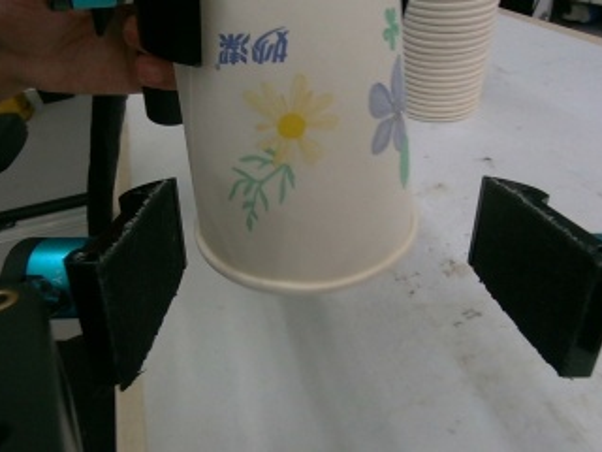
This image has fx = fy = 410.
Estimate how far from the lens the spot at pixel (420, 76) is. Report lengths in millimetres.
Approx. 335 mm
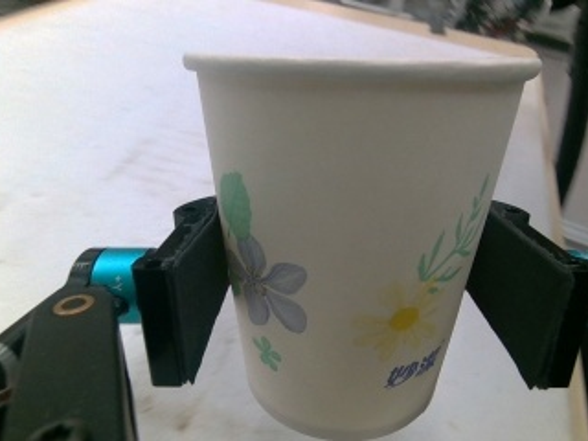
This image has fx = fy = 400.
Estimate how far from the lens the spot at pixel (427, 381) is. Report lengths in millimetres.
Approx. 94 mm
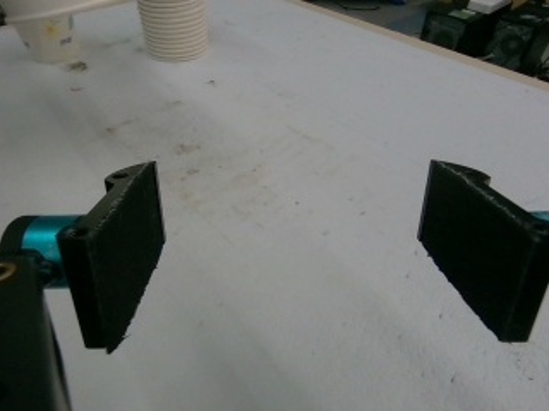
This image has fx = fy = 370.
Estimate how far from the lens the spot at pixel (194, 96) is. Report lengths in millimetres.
Approx. 361 mm
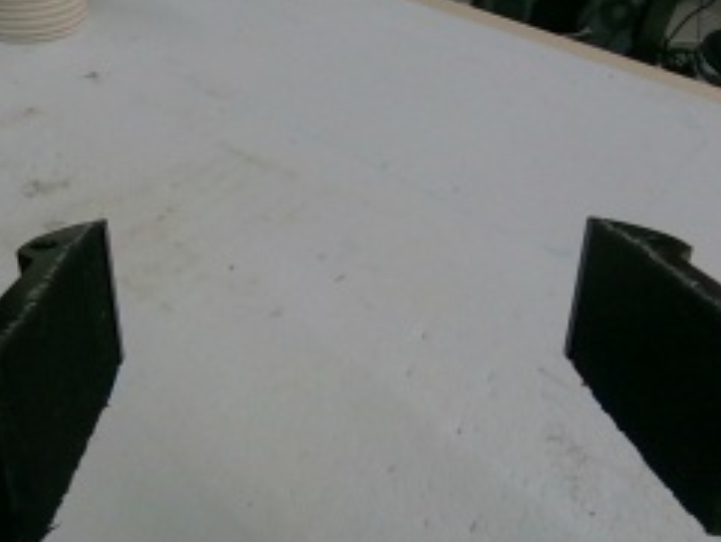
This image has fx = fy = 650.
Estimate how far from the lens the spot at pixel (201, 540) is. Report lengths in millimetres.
Approx. 178 mm
